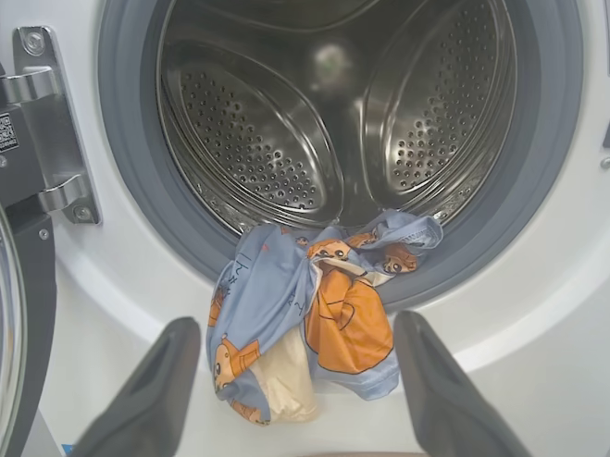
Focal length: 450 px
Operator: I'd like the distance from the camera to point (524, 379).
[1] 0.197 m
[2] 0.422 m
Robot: 2
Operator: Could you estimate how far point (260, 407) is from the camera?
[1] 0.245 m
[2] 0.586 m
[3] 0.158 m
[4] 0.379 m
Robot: 4
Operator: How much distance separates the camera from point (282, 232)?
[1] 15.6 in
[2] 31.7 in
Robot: 1
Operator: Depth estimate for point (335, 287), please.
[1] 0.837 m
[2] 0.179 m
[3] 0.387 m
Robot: 3
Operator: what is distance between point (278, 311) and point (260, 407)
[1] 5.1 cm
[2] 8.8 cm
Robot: 2
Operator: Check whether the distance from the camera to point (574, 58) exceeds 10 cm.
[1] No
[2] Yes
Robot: 2
